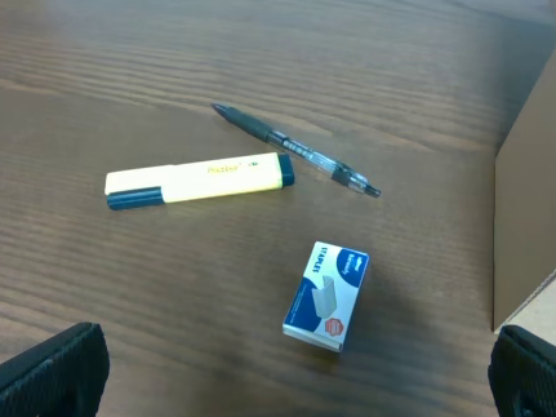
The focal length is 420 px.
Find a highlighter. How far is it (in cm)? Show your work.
Location: (239, 174)
Edges: (105, 192), (292, 168)
Size in pixels = √((292 − 105)² + (192 − 168)²) = 189 px
Actual size ≈ 11.6 cm
Depth = focal length × actual size / size in pixels = 420 × 11.6 / 189 = 25.8 cm
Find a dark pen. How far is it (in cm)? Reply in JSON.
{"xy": [342, 173], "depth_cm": 27.9}
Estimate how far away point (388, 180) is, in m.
0.284
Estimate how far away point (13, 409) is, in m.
0.066
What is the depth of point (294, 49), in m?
0.381
